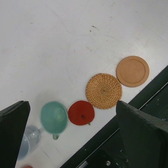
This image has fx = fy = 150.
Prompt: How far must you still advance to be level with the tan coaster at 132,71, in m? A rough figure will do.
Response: 0.23 m

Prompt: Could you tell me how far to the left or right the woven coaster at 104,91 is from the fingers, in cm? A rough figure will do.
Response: 9 cm to the right

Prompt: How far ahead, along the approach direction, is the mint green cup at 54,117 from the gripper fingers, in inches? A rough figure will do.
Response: 6 in

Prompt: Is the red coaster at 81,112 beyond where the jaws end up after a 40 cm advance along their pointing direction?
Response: no

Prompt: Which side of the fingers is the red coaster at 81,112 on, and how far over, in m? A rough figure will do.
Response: 0.03 m to the right

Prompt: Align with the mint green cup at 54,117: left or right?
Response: left

